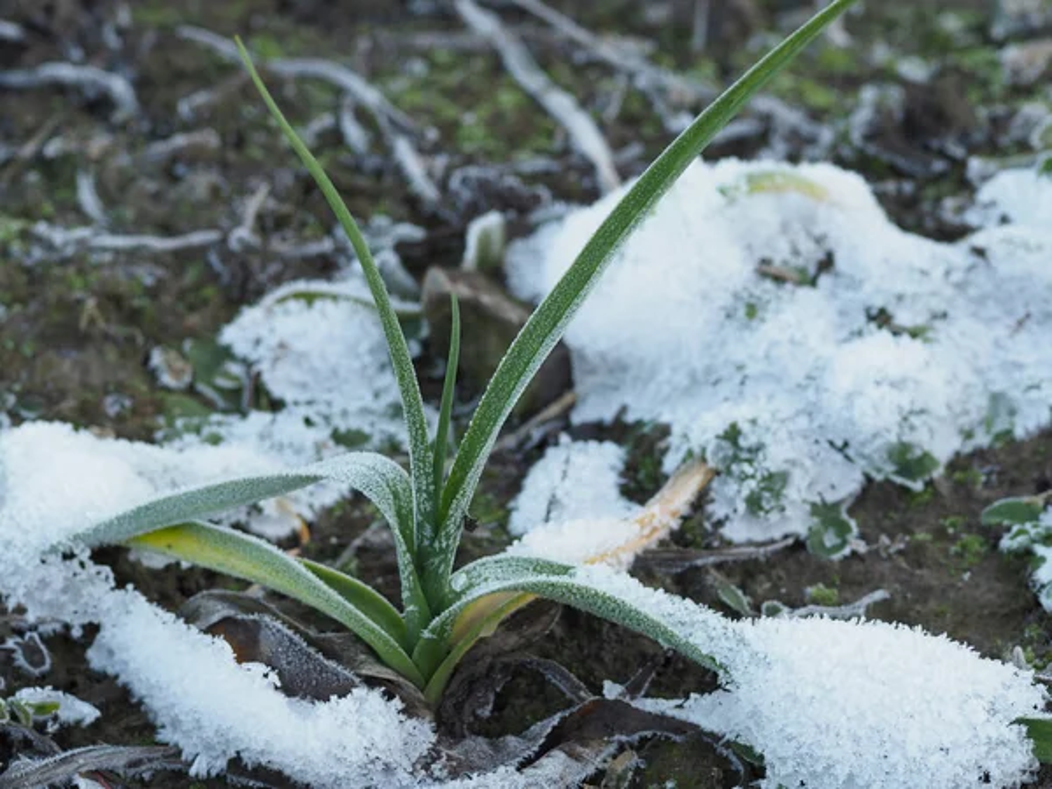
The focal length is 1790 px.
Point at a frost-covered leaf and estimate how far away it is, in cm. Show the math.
Pixel: (384, 312)
Edge pixels: (242, 44), (432, 523)
Span in the image = sqrt((432 - 242)**2 + (523 - 44)**2) = 515 px
Actual span ~ 14.6 cm
Depth = focal length * actual span / span in the image = 1790 * 14.6 / 515 = 50.7 cm
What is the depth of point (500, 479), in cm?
63.2
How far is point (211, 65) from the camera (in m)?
0.884
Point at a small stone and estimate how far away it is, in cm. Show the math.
Pixel: (488, 334)
Edge pixels: (426, 276), (556, 397)
Span in the image = sqrt((556 - 426)**2 + (397 - 276)**2) = 178 px
Actual span ~ 6.6 cm
Depth = focal length * actual span / span in the image = 1790 * 6.6 / 178 = 66.4 cm
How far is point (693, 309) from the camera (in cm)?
64.8
